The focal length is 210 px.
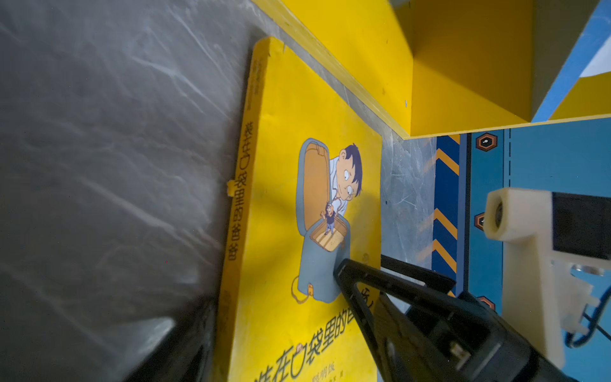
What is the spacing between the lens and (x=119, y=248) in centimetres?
7.2

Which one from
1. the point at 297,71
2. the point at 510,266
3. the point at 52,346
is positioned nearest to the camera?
the point at 52,346

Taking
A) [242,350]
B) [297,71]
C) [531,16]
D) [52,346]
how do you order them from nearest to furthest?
[52,346], [242,350], [297,71], [531,16]

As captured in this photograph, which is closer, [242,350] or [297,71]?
[242,350]

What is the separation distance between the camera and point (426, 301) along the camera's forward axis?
0.384 ft

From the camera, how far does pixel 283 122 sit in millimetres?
107

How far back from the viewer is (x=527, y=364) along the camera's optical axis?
0.094m

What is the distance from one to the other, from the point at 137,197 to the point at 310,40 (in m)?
0.126

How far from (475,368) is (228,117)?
0.155 meters

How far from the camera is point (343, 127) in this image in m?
0.152

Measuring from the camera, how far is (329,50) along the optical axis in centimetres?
14.5

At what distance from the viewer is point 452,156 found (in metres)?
0.610

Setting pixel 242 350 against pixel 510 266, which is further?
pixel 510 266

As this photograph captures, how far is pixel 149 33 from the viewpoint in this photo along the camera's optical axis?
77 mm

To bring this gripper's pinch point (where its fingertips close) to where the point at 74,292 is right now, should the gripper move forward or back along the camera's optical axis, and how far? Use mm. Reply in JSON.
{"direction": "back", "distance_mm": 30}

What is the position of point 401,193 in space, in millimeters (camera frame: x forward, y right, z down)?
(333, 162, 8)

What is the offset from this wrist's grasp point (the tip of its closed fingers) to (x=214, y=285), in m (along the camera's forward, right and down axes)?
(0.004, -0.037, -0.009)

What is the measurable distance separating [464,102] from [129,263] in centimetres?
36.1

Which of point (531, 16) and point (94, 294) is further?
point (531, 16)

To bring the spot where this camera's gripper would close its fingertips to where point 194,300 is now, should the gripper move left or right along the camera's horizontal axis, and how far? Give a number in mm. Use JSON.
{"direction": "left", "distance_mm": 43}

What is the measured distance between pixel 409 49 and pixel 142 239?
1.200 feet

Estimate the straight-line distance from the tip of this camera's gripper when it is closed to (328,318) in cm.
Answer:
5.8

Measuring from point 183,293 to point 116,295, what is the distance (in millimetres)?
22

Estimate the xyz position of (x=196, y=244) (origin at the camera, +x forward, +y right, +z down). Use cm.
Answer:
(9.1, -4.3, 2.2)

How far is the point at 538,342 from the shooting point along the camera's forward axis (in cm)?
11.2

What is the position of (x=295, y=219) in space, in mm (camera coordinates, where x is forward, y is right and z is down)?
(116, -1, 16)

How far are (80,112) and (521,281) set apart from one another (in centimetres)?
22.3
